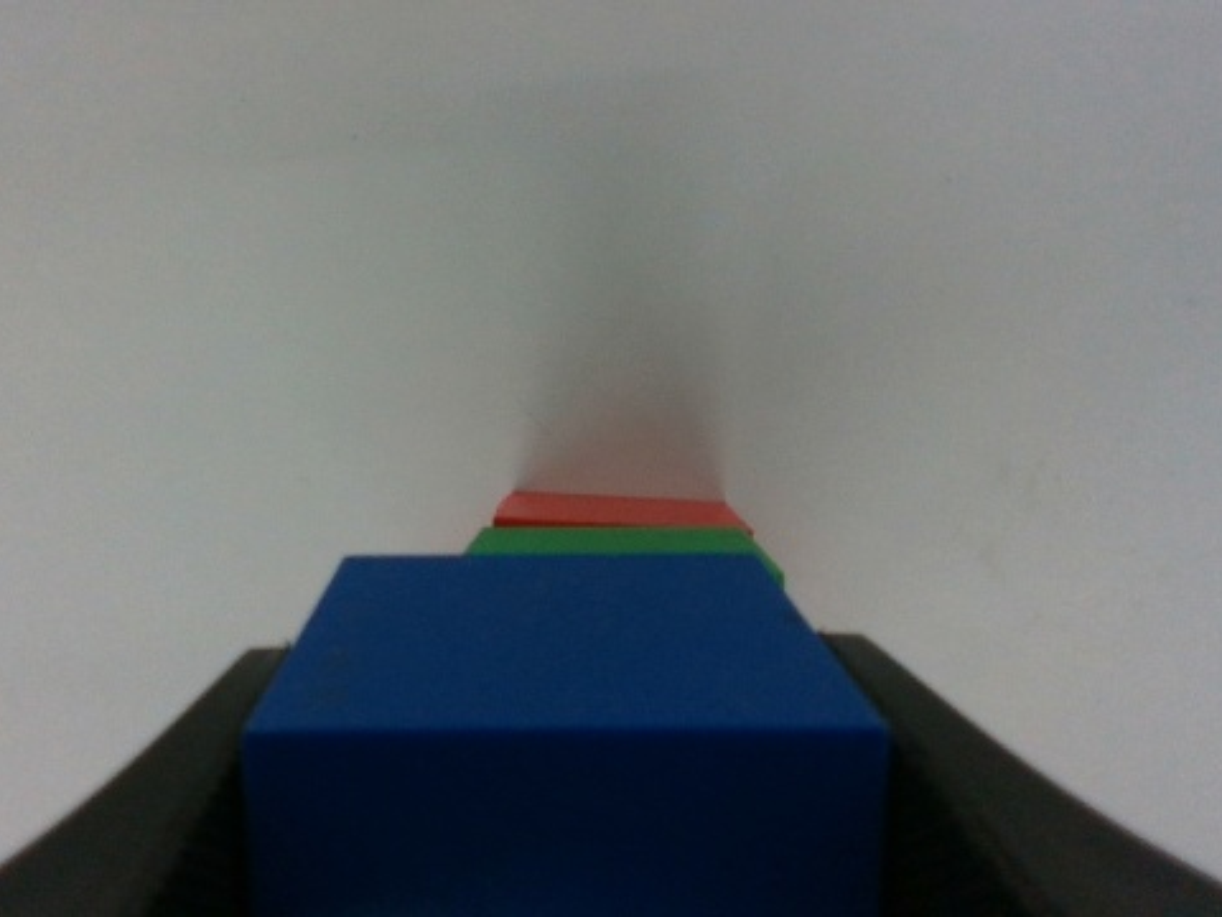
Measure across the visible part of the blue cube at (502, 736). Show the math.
Real size ≈ 5.5 cm
Edges: (245, 736), (884, 736)
Size in pixels = 884 - 245 = 639 px
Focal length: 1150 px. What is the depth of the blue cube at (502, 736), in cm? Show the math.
Distance from the camera = focal length × real size / size in pixels = 1150 × 5.5 / 639 = 9.9 cm
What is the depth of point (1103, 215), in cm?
25.6
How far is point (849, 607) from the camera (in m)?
0.258
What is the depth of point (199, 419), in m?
0.260
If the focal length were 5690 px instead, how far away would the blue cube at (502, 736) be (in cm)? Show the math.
Distance from the camera = focal length × real size / size in pixels = 5690 × 5.5 / 639 = 49.0 cm
